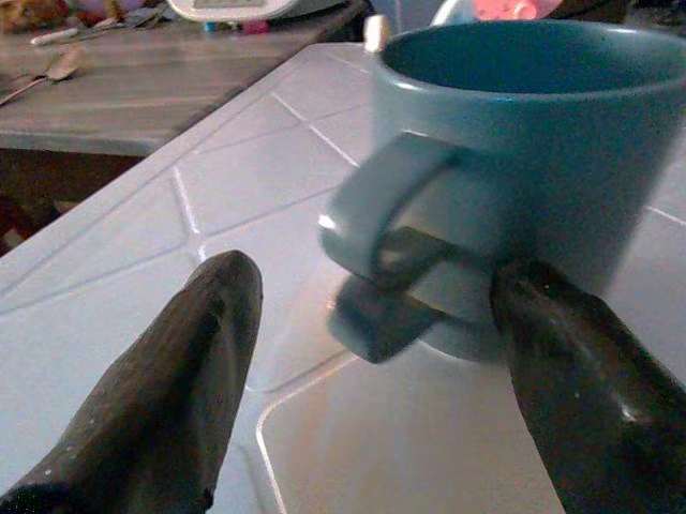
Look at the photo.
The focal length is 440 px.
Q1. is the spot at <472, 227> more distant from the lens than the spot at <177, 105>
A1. No.

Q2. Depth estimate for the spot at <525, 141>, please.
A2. 3.4 inches.

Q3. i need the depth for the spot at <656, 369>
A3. 2.4 inches.

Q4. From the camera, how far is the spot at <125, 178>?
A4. 11.1 inches.

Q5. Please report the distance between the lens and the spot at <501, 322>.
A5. 3.7 inches.

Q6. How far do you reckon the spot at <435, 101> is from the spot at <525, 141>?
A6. 0.8 inches.

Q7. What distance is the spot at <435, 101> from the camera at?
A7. 3.6 inches.

